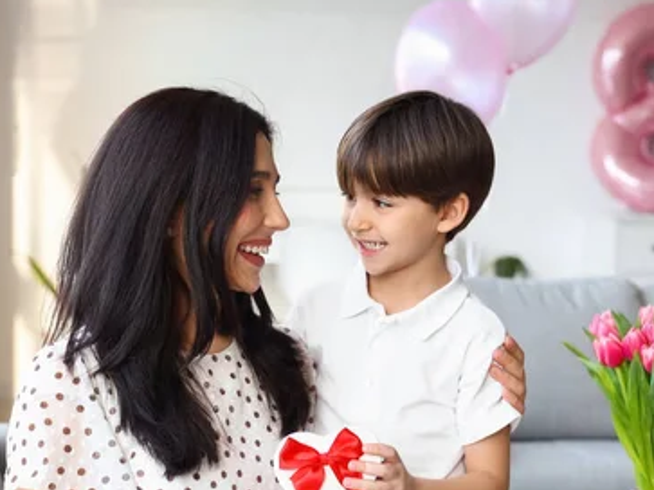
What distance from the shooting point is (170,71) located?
20.7 ft

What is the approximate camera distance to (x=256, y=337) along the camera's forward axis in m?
1.71

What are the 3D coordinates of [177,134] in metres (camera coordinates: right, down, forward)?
(-0.16, -0.12, 1.52)

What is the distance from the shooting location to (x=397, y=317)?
1.89m

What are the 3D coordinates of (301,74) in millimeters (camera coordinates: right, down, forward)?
(-111, -753, 6351)

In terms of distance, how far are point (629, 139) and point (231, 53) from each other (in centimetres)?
181

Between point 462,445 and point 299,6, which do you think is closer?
point 462,445

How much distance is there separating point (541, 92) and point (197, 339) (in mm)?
5085

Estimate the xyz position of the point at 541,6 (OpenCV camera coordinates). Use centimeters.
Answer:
(71, -79, 475)

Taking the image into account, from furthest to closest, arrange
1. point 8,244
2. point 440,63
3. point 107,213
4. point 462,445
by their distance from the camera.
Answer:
1. point 8,244
2. point 440,63
3. point 462,445
4. point 107,213

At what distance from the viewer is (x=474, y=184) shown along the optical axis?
73.9 inches

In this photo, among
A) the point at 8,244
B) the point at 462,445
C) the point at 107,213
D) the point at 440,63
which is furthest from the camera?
the point at 8,244

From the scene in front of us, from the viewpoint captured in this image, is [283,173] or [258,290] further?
[283,173]

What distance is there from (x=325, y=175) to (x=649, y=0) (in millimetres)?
1684

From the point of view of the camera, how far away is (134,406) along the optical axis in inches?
57.8

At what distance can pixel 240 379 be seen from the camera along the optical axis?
1631 mm

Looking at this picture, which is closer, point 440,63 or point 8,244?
point 440,63

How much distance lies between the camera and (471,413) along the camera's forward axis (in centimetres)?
184

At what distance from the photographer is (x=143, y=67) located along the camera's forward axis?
247 inches

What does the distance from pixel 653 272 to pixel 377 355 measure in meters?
4.40

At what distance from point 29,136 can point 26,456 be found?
16.2 feet

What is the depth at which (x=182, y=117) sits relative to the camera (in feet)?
5.02

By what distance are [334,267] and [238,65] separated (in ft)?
3.46
